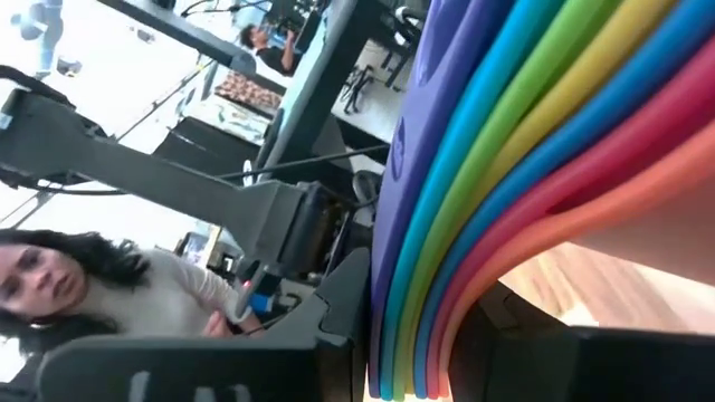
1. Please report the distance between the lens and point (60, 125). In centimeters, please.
31.6 cm
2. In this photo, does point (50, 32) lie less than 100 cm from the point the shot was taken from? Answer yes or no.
No
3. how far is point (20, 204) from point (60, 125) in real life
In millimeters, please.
3216 mm
